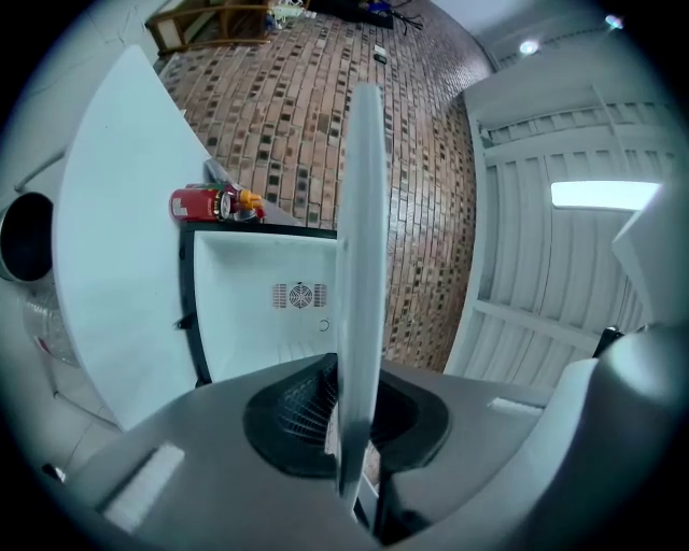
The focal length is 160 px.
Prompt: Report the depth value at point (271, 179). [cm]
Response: approximately 58.0 centimetres

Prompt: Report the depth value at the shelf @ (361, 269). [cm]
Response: approximately 6.4 centimetres

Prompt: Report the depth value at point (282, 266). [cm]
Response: approximately 52.8 centimetres

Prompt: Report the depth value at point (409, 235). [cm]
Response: approximately 88.9 centimetres

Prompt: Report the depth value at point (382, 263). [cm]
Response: approximately 6.4 centimetres

